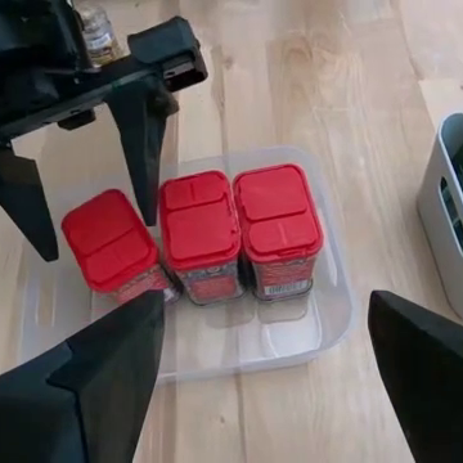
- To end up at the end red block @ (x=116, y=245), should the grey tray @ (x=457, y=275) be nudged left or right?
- Left
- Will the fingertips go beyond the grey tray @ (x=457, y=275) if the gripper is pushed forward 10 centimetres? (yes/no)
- No
